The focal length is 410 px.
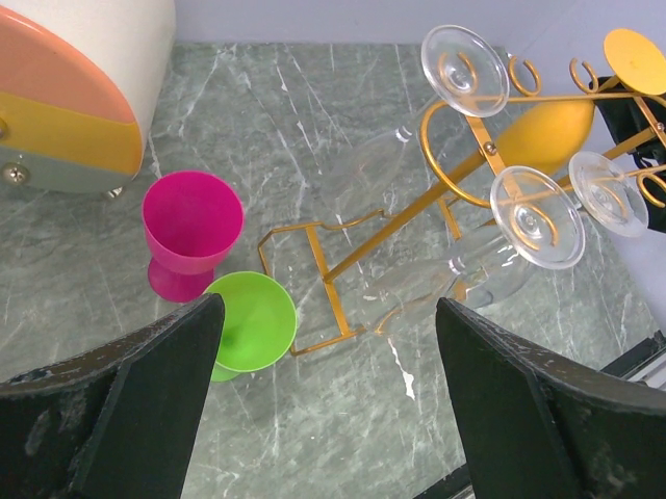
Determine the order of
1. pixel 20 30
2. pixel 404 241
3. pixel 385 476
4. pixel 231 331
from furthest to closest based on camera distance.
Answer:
1. pixel 404 241
2. pixel 385 476
3. pixel 231 331
4. pixel 20 30

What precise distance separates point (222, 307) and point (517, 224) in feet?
0.583

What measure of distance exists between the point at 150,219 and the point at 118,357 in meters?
0.286

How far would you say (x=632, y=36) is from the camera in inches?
15.18

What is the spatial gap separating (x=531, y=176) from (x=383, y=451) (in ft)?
1.283

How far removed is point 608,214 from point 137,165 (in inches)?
15.88

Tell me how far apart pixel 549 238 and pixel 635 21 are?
809 mm

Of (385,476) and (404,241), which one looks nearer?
(385,476)

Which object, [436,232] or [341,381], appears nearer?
[341,381]

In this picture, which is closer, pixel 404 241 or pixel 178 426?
pixel 178 426

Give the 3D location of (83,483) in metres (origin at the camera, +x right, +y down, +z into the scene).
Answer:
(-0.042, 0.040, 0.069)

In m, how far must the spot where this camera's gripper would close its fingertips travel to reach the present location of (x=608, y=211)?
0.230

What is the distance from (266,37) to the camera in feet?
2.171

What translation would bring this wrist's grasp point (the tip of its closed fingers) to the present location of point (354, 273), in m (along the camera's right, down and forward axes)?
(0.030, 0.012, 0.430)

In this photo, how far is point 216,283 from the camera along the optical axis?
33.4cm

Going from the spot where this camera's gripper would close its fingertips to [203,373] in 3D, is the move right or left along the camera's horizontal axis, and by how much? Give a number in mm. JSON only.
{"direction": "left", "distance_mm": 43}

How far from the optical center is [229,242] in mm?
368

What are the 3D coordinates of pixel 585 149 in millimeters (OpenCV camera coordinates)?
(560, -228, 891)

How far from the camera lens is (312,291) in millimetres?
546

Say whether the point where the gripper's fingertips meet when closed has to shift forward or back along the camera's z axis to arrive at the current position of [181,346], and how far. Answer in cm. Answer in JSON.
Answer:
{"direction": "back", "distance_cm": 3.8}

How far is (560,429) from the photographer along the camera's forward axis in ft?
0.231

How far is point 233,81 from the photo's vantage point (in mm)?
616

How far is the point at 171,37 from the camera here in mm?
441

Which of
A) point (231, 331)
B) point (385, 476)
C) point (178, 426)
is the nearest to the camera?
point (178, 426)

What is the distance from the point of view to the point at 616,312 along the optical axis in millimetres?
772

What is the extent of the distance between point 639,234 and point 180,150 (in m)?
0.507

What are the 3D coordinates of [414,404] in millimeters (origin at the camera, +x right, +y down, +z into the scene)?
(111, 205, 544)
